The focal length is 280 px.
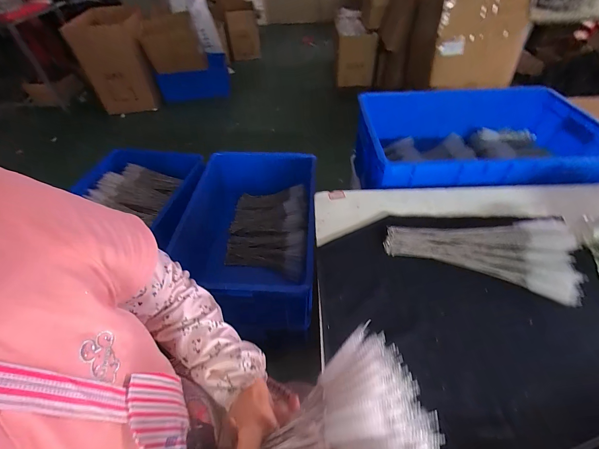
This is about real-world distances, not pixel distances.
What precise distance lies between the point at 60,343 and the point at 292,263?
0.796m

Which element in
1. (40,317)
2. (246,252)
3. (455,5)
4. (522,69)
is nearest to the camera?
(40,317)

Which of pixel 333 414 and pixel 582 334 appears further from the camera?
pixel 582 334

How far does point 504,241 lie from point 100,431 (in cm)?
59.2

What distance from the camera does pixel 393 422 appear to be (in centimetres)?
19.0

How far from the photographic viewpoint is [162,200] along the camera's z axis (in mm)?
1161

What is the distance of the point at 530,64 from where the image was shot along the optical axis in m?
1.362

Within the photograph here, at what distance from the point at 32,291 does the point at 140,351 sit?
0.102 meters

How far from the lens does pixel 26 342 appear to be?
0.550ft

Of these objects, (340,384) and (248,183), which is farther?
(248,183)

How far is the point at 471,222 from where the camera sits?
544mm

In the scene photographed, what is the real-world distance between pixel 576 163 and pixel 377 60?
1.722 metres

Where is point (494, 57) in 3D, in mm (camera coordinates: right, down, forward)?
(923, -789, 1328)

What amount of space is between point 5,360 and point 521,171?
0.843m

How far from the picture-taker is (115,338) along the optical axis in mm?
223

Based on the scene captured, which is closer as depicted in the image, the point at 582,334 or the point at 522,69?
the point at 582,334

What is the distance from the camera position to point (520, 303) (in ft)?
1.448

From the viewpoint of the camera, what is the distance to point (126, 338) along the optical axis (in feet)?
0.775

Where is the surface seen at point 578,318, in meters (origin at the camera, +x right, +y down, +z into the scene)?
(0.429, 0.144, 0.431)

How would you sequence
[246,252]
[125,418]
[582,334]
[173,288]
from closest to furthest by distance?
[125,418] → [173,288] → [582,334] → [246,252]

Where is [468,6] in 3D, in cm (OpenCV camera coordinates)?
(72.7, -93.9, 120.5)

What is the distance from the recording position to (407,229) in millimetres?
543

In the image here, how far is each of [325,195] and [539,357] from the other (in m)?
0.450
